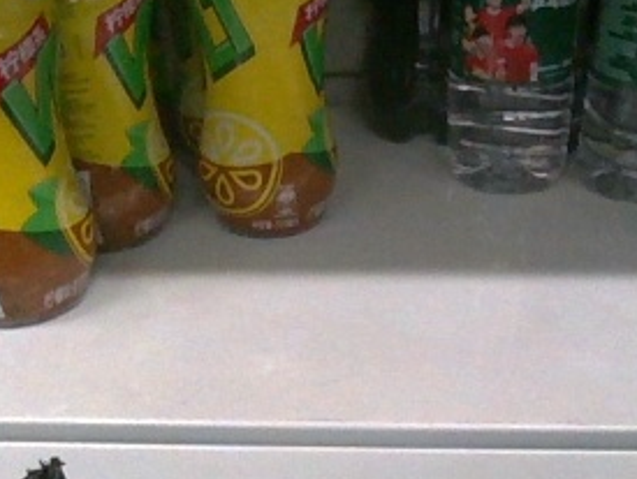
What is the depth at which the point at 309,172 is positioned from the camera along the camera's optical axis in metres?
0.446

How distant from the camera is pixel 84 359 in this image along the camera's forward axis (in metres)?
0.371

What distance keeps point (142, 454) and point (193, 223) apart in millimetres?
171

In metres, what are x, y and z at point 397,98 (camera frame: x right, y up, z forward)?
(0.046, 0.082, 0.554)

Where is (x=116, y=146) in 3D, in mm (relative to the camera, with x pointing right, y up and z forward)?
(-90, 41, 426)

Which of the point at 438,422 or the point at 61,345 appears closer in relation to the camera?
the point at 438,422

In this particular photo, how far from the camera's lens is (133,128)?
1.407 ft

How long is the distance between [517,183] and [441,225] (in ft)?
0.189

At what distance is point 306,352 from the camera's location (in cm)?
37.3

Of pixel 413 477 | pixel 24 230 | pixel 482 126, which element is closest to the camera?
pixel 413 477

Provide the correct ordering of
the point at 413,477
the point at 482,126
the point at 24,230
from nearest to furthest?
the point at 413,477
the point at 24,230
the point at 482,126

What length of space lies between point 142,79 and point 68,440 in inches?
6.70

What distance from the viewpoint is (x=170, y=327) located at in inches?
15.43

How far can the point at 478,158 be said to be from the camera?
0.499 m

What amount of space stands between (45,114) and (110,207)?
0.077 meters

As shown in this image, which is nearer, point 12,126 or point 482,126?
point 12,126

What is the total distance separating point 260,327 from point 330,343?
3.2cm

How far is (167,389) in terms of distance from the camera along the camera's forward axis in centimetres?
35.4

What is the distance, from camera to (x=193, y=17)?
16.51 inches

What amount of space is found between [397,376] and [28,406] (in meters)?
0.138

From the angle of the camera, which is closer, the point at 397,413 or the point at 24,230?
the point at 397,413

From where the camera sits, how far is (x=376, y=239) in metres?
0.459

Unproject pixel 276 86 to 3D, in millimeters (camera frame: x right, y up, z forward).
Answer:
(-19, 68, 424)
